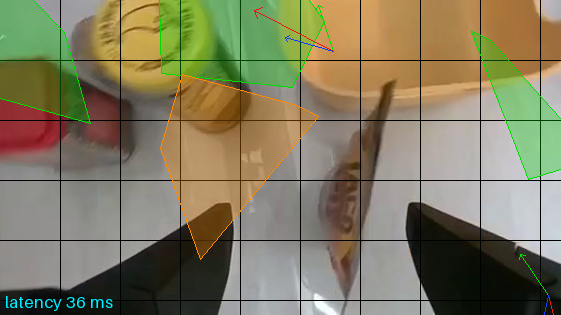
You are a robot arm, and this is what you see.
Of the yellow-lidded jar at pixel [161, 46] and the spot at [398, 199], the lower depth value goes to the yellow-lidded jar at pixel [161, 46].
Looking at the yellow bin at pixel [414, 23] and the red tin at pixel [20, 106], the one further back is the yellow bin.
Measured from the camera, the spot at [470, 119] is 235 millimeters away.
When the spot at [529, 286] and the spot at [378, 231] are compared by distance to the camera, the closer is the spot at [529, 286].
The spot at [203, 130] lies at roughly 242 millimeters from the camera.
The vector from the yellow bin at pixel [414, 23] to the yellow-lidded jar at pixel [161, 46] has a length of 177 millimeters.
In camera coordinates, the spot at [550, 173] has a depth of 226 millimeters.
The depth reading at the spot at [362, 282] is 229 millimeters.
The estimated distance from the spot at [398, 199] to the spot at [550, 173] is 99 millimeters.
